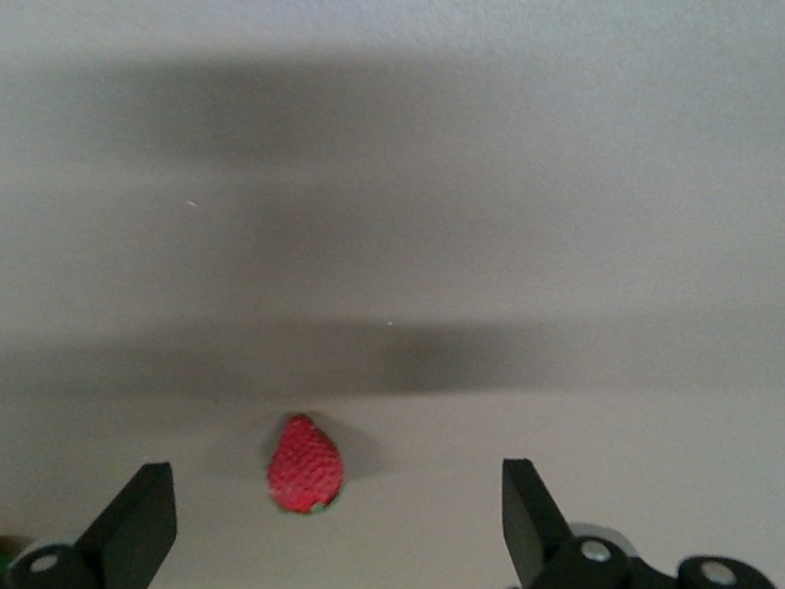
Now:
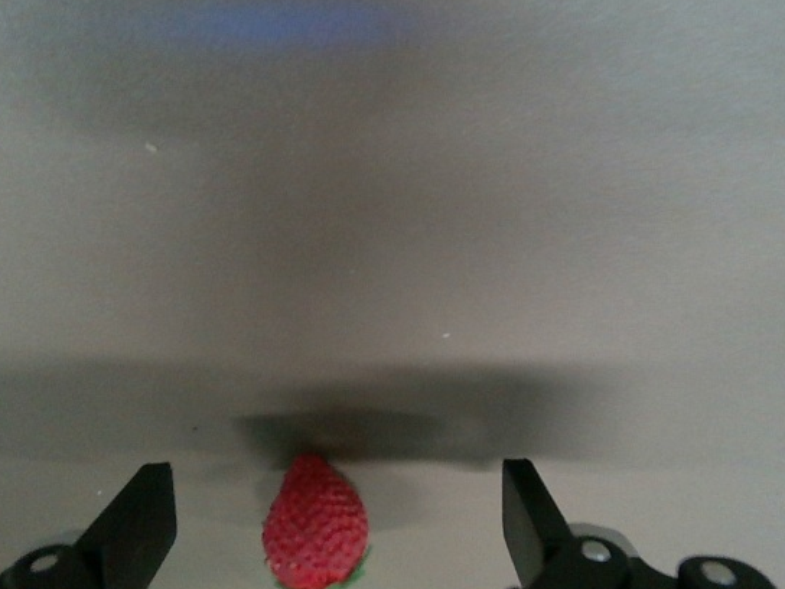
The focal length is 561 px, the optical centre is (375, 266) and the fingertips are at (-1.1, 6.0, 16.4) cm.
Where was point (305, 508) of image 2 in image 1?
[296, 451]
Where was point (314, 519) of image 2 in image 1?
[303, 458]
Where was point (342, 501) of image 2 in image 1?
[323, 447]
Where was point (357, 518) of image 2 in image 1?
[334, 458]
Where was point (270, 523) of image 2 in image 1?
[271, 462]
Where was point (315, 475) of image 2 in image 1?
[303, 430]
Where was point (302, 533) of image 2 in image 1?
[295, 467]
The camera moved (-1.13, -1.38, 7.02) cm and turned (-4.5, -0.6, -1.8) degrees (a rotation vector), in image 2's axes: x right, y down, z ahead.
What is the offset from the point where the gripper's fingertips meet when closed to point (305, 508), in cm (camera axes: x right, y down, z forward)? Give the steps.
In image 1: (296, 451)
Lens distortion: small
Without the rotation = (296, 451) rotated by (4.5, 0.6, 1.8) degrees = (299, 401)
Shift in y = 401 - 508 = -107 px
Pixels from centre = 401 - 266 = 135 px
Depth = (focal length · move down - pixels from centre · move ahead) / shift = (561 · (-1.38) - 135 · 7.02) / (-107) = (-774.18 - 947.7) / (-107) = -1721.88 / (-107) = 16.1 cm
Right of the camera = (x - centre x) · depth / focal length = (305 - 375) · 16.1 / 561 = -2.0 cm
Down from the camera = (y - centre y) · depth / focal length = (508 - 266) · 16.1 / 561 = 6.9 cm
From the fingertips = (right, down, depth) - fingertips = (-2.0, 6.9, 16.1) - (-1.1, 6.0, 16.4) = (-0.9, 0.9, -0.3) cm
If I closed now, would that point be between the fingertips? yes
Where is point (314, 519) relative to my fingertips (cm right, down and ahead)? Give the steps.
In image 1: (303, 458)
Lens distortion: small
Without the rotation = (303, 458) rotated by (4.5, 0.6, 1.8) degrees = (305, 408)
Shift in y = 408 - 519 = -111 px
Pixels from centre = 408 - 266 = 142 px
Depth = (focal length · move down - pixels from centre · move ahead) / shift = (561 · (-1.38) - 142 · 7.02) / (-111) = (-774.18 - 996.84) / (-111) = -1771.02 / (-111) = 16.0 cm
Right of the camera = (x - centre x) · depth / focal length = (314 - 375) · 16.0 / 561 = -1.7 cm
Down from the camera = (y - centre y) · depth / focal length = (519 - 266) · 16.0 / 561 = 7.2 cm
From the fingertips = (right, down, depth) - fingertips = (-1.7, 7.2, 16.0) - (-1.1, 6.0, 16.4) = (-0.6, 1.2, -0.4) cm
If I closed now, would that point be between the fingertips? maybe
